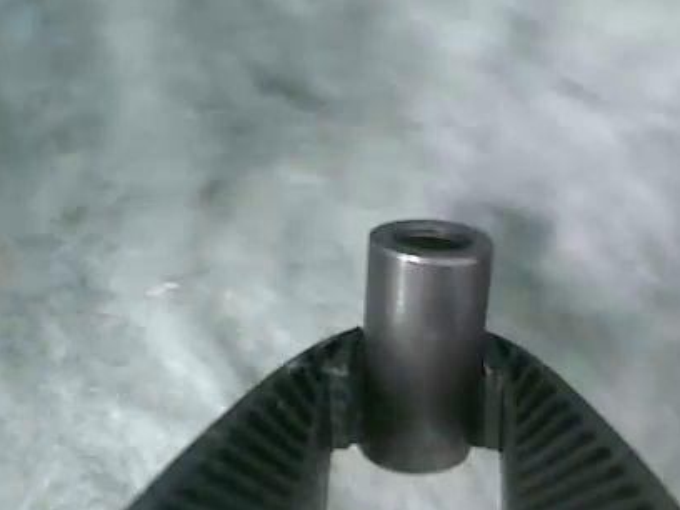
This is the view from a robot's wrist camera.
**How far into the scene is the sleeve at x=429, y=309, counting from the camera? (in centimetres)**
11.3

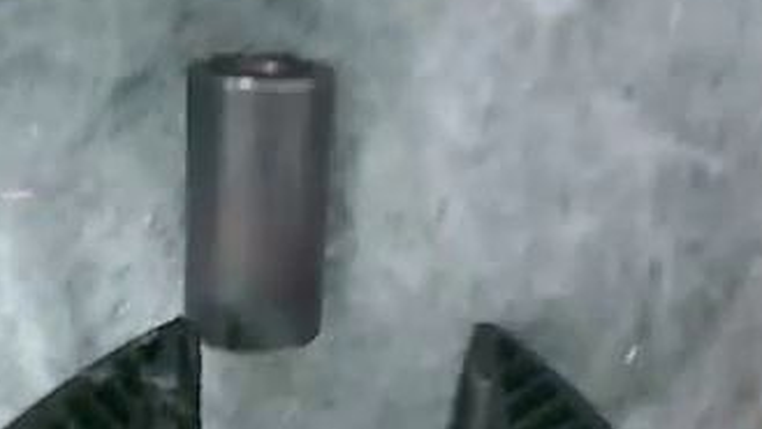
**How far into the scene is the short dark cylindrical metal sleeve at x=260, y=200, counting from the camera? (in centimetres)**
13.5

